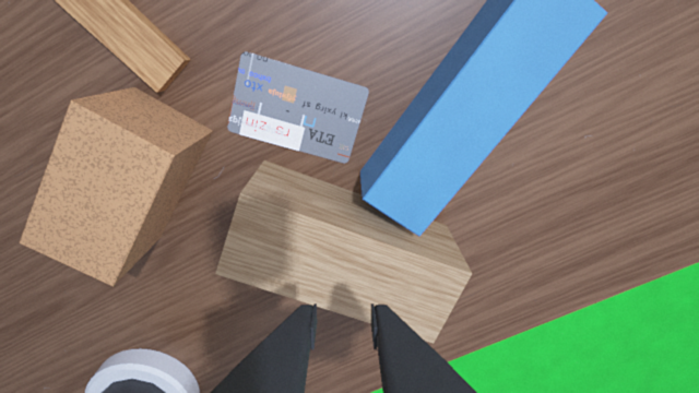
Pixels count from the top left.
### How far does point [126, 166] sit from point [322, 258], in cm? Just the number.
11.8

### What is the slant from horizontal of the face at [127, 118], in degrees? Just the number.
90

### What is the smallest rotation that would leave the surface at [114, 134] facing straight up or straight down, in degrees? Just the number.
0

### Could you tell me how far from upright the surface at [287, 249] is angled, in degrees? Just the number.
90

